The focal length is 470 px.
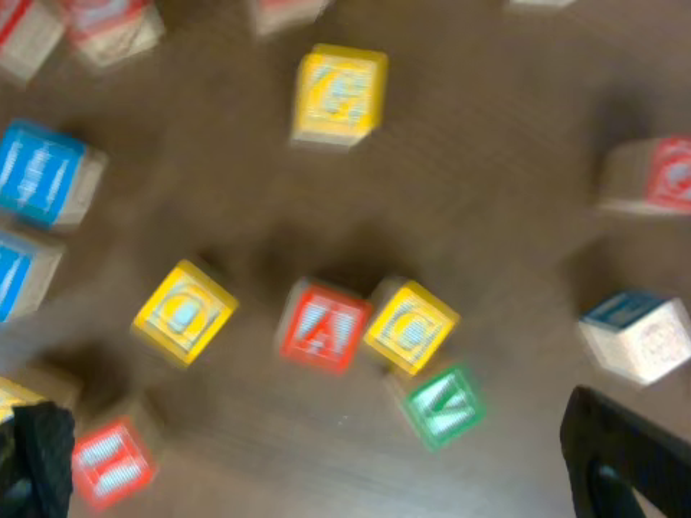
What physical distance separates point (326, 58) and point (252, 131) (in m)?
0.050

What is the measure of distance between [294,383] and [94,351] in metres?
0.097

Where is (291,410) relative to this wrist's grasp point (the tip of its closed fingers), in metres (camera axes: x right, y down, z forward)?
(-0.018, 0.042, 0.137)

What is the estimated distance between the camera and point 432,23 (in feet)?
0.754

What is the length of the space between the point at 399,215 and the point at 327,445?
122 mm

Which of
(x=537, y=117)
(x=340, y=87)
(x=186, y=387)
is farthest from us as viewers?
(x=537, y=117)

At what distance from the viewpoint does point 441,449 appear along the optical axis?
24.9 cm

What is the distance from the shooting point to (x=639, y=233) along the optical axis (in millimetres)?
259

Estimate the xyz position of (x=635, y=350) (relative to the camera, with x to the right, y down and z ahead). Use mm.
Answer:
(134, 42, 228)

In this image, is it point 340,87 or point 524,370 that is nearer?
point 340,87

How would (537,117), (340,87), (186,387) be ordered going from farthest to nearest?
(537,117), (186,387), (340,87)

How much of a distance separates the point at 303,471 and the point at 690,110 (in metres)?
0.274

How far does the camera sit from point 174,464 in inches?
8.78

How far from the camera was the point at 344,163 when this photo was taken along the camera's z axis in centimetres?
22.7

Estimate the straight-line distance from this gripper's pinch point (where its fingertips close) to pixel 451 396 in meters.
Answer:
0.135

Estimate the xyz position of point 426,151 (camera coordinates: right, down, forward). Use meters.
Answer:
(0.039, -0.053, 0.234)

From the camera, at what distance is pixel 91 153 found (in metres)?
0.205

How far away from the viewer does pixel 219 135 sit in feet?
0.706

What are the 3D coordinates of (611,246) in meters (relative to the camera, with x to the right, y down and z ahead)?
(0.138, -0.006, 0.257)

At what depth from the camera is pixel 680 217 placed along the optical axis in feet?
0.861

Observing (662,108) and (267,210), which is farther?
(662,108)

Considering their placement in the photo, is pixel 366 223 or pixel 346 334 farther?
pixel 366 223

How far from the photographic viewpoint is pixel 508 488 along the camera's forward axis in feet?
0.845

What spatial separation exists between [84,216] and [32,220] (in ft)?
0.077

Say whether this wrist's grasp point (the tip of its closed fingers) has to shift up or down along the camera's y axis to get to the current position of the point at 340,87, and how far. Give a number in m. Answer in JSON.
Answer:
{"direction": "up", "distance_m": 0.105}

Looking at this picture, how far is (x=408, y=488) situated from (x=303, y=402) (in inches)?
2.90

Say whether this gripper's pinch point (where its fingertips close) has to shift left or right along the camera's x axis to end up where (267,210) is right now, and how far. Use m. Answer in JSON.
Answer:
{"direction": "left", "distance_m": 0.028}
